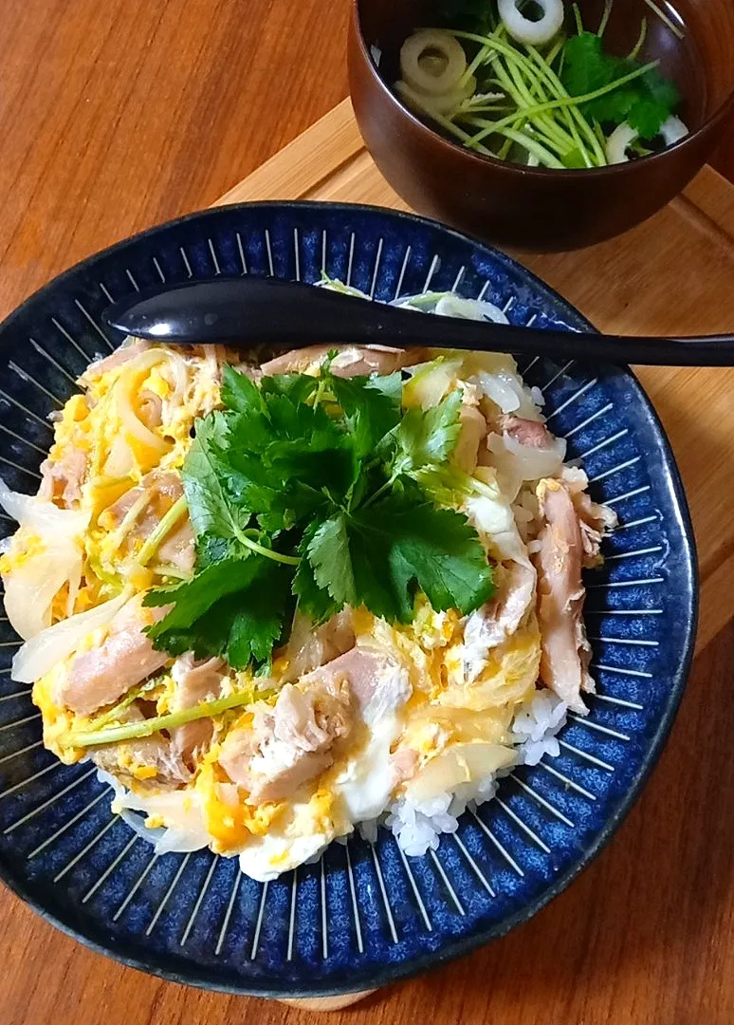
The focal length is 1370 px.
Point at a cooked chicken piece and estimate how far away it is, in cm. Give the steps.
Position in the image: (561, 599)
Endpoints: (553, 479), (574, 709)
Apparent size = √((574 - 553)² + (709 - 479)²) = 231 px
True size ≈ 6.9 cm
Depth = focal length · true size / apparent size = 1370 · 6.9 / 231 = 40.9 cm
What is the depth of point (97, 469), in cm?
42.9
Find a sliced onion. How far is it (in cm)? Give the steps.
Position in the image: (132, 418)
Endpoints: (128, 472), (142, 353)
Apparent size = √((142 - 128)² + (472 - 353)²) = 120 px
True size ≈ 3.7 cm
Depth = focal length · true size / apparent size = 1370 · 3.7 / 120 = 42.2 cm
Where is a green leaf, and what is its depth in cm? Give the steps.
Position in the image: (399, 558)
Endpoints: (307, 551), (487, 566)
Apparent size = √((487 - 307)² + (566 - 551)²) = 181 px
True size ≈ 5.2 cm
Depth = focal length · true size / apparent size = 1370 · 5.2 / 181 = 39.4 cm
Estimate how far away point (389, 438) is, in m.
0.408
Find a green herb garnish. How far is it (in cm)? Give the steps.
Position in the image: (317, 513)
Endpoints: (147, 603), (458, 434)
Apparent size = √((458 - 147)² + (603 - 434)²) = 354 px
True size ≈ 10.3 cm
Depth = focal length · true size / apparent size = 1370 · 10.3 / 354 = 39.9 cm
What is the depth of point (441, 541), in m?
0.396
